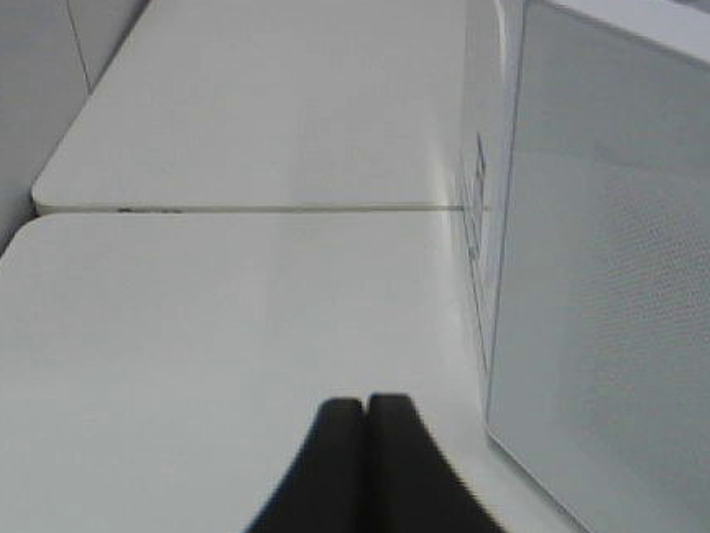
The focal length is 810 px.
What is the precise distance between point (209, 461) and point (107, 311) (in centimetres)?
15.8

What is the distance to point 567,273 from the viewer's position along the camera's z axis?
0.34 meters

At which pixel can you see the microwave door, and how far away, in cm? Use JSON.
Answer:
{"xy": [700, 311], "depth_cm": 28.2}

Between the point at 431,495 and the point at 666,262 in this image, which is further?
the point at 666,262

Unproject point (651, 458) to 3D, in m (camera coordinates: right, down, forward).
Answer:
(0.122, 0.079, 0.334)

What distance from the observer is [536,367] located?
1.245 feet

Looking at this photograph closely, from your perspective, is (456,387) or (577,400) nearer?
(577,400)

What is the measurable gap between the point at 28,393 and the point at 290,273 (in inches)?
7.32

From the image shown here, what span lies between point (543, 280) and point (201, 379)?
241 mm

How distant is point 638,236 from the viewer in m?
0.29

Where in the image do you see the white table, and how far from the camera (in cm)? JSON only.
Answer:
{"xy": [209, 344], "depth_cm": 52.7}

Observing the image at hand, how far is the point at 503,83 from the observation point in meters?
0.33

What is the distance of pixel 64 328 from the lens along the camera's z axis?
0.55 meters

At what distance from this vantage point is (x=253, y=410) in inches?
18.87

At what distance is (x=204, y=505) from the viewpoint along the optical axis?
42.9cm

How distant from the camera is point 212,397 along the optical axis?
0.49m

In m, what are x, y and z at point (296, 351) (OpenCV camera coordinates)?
(-0.037, 0.054, 0.518)

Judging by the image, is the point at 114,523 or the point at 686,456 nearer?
the point at 686,456
